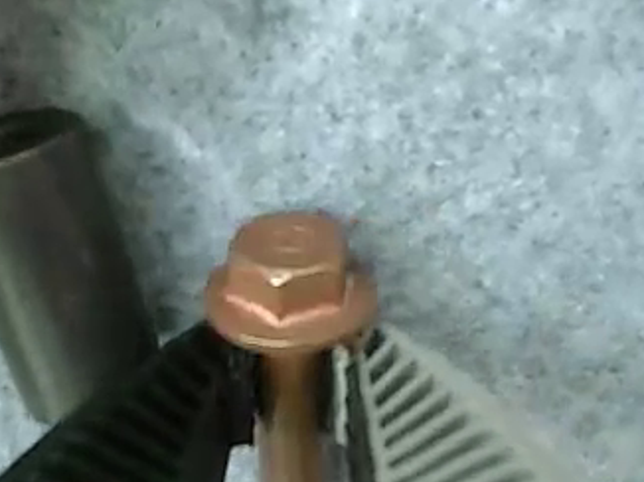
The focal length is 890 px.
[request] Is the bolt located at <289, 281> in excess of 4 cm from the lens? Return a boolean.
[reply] true
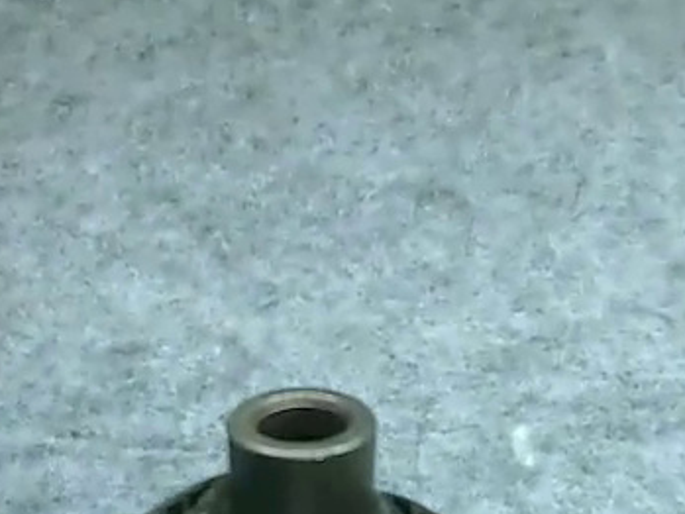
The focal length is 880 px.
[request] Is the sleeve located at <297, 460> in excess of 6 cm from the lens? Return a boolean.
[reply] true
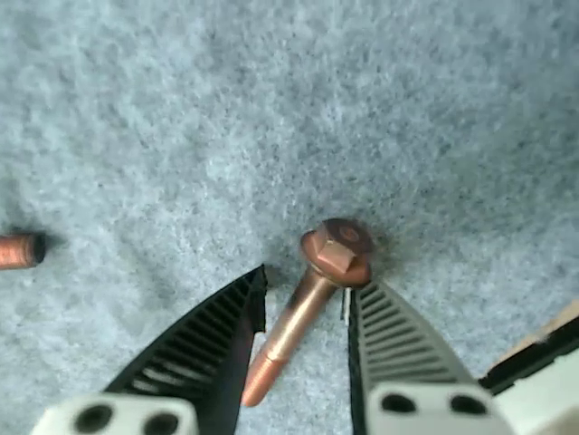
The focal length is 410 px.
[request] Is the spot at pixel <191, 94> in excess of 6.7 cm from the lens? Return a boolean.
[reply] true
